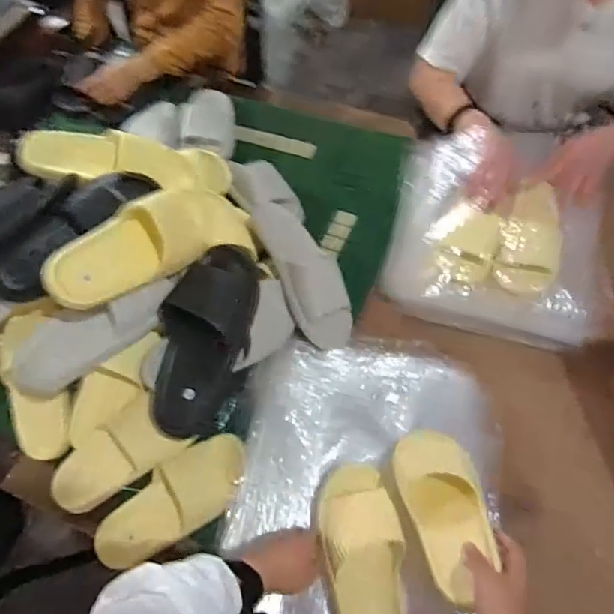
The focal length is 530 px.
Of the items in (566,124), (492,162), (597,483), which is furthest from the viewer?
(566,124)

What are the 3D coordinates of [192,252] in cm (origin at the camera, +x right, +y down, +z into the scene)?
(-16.2, -7.7, 73.7)

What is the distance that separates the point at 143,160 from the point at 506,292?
60.0 centimetres

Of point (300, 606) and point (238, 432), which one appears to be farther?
point (238, 432)

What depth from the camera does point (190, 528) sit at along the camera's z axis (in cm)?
70.1

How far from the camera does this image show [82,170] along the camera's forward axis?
2.479 ft

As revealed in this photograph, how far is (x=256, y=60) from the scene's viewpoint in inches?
54.17

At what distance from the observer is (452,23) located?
39.00 inches

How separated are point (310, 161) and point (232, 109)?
192 millimetres

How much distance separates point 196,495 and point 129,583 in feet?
0.945

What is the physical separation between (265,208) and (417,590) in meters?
0.619

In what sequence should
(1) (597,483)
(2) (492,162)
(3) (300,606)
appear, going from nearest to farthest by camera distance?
(3) (300,606) → (1) (597,483) → (2) (492,162)

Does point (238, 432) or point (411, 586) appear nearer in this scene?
point (411, 586)

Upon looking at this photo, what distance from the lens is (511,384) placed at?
0.842 m

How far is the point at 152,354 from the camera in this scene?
2.387 feet

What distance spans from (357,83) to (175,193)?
5.211ft

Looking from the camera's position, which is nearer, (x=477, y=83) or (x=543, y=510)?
(x=543, y=510)

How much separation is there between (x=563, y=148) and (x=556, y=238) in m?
0.155

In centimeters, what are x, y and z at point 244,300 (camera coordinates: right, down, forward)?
(-8.6, -0.9, 70.6)

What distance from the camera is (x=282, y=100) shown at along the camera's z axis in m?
1.182

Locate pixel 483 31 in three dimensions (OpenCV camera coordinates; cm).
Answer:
(31.3, -49.1, 97.6)

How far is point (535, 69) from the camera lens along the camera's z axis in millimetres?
959

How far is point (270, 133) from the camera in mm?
1078
